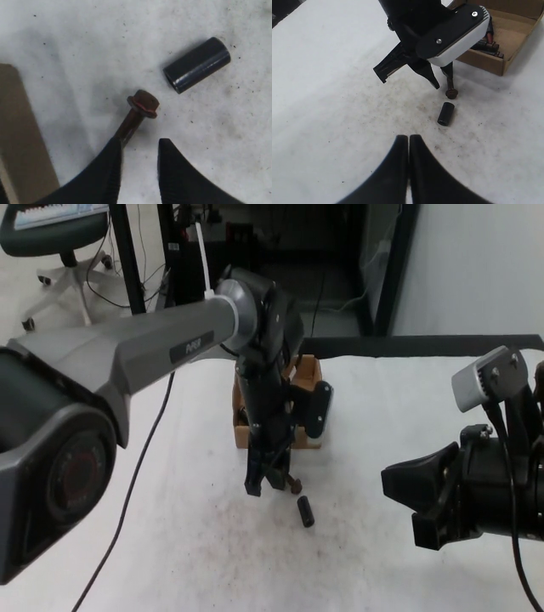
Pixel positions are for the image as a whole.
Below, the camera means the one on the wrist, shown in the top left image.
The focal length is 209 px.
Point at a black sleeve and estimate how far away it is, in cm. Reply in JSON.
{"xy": [196, 64], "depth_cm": 11.7}
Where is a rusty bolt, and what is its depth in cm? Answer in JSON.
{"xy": [142, 106], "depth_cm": 11.9}
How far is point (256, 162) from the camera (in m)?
0.14
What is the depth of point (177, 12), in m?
0.13
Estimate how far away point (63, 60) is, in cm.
13.4
